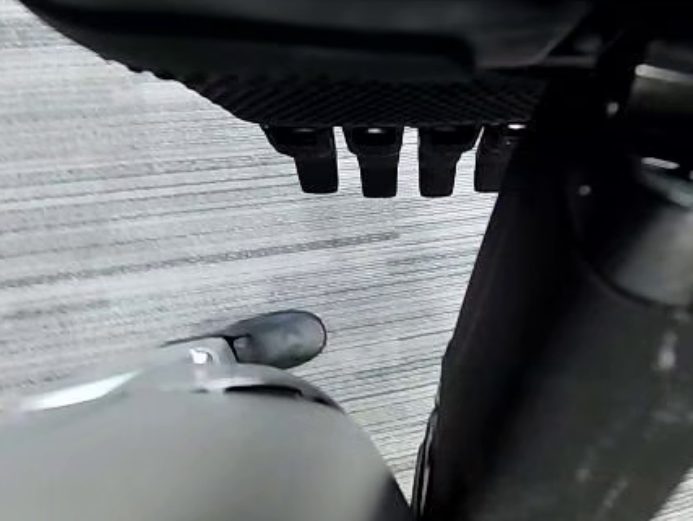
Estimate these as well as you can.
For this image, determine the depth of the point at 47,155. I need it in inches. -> 22.9
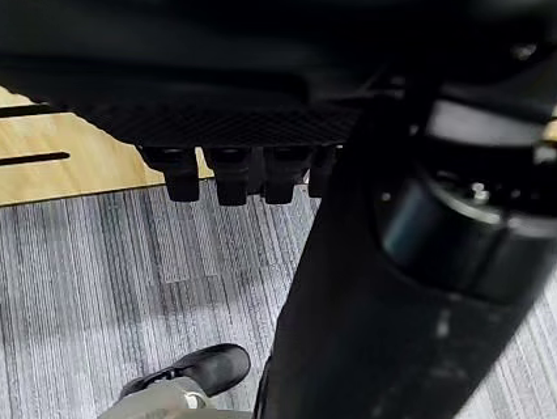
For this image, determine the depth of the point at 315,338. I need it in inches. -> 2.6
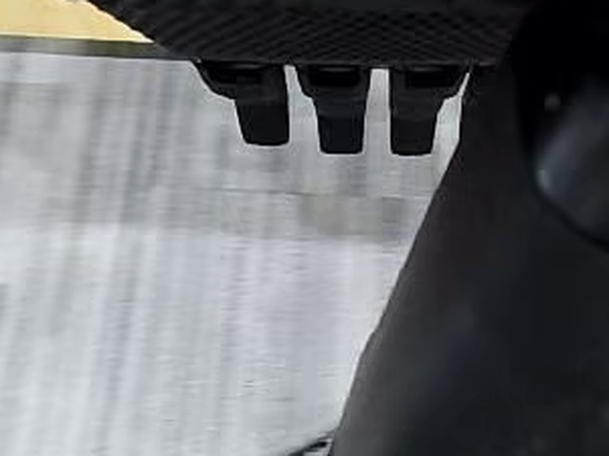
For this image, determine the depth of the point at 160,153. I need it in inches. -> 28.0
